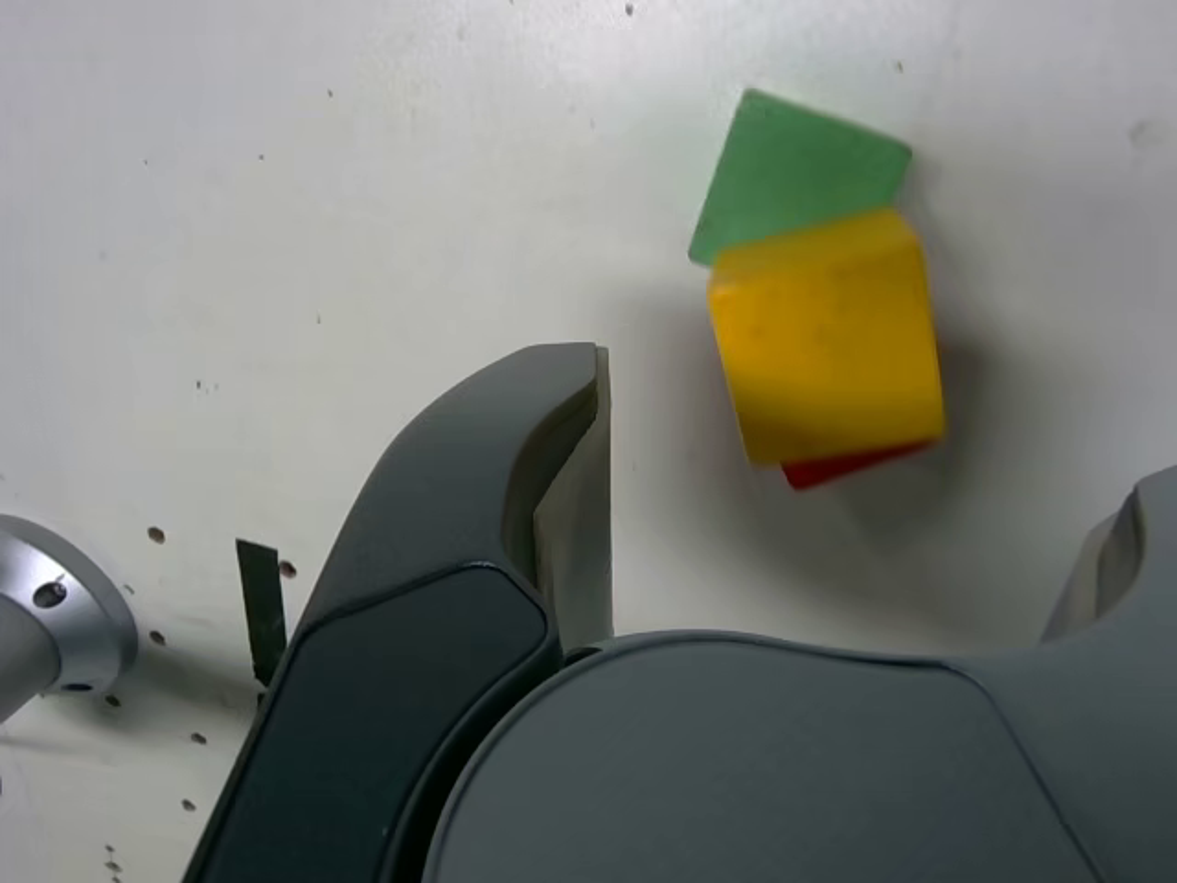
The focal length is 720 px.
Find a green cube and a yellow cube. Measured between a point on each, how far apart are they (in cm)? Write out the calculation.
Green cube: at (795, 166), depth ~ 19.4 cm
Yellow cube: at (828, 359), depth ~ 16.4 cm
Gap in the image plane ~ 5.6 cm
Depth gap = 19.4 - 16.4 = 3.0 cm
Straight-line distance = sqrt(gap in the image plane**2 + depth gap**2) = sqrt(5.6**2 + 3.0**2) = 6.4 cm
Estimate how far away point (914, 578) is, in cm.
24.7
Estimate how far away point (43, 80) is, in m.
0.24
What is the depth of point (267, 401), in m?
0.28
